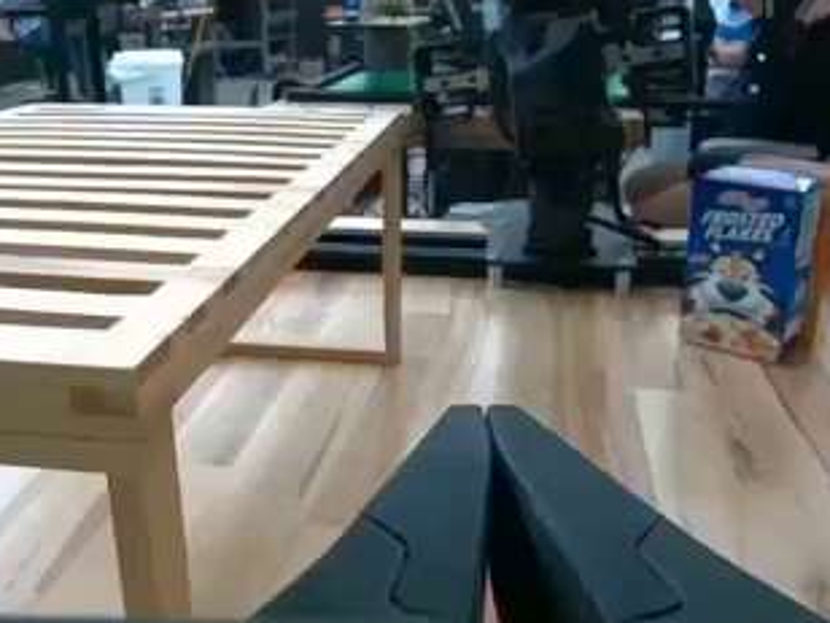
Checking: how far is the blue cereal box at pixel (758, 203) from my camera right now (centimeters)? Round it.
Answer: 57 cm
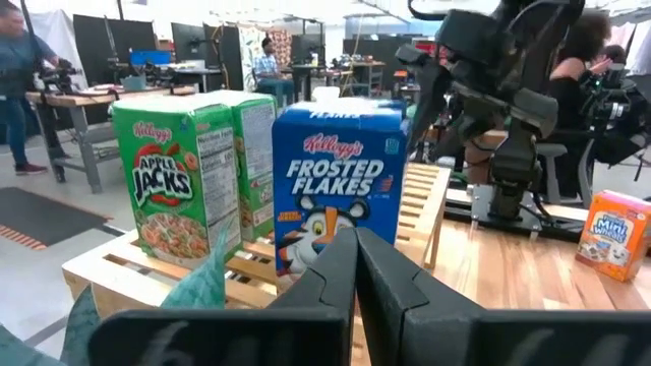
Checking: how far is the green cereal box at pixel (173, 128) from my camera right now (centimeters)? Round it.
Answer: 22 cm
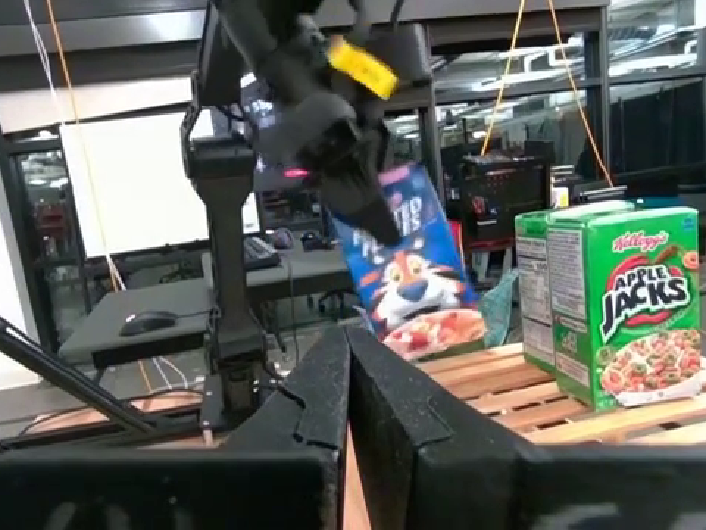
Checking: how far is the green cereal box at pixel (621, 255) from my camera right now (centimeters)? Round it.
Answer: 29 cm
